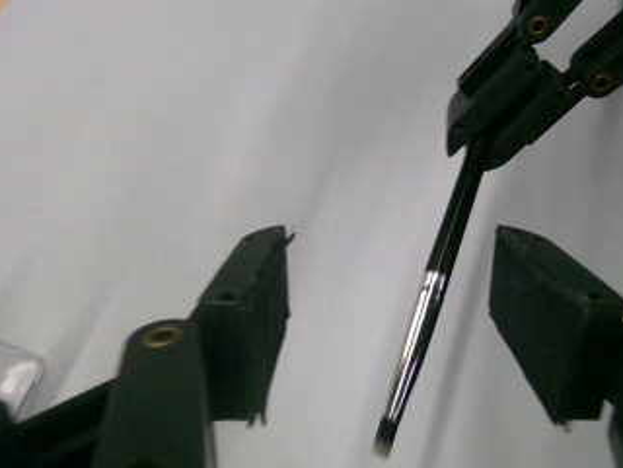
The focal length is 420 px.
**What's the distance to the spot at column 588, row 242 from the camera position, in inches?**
about 9.1 inches

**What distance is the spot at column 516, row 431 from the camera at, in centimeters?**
about 20.3 centimeters

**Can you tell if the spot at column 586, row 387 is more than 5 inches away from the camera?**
no

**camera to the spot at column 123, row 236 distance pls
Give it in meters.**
about 0.273 meters

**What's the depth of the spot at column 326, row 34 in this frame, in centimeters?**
about 31.4 centimeters

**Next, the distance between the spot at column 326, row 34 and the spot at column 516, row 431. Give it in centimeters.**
about 28.6 centimeters

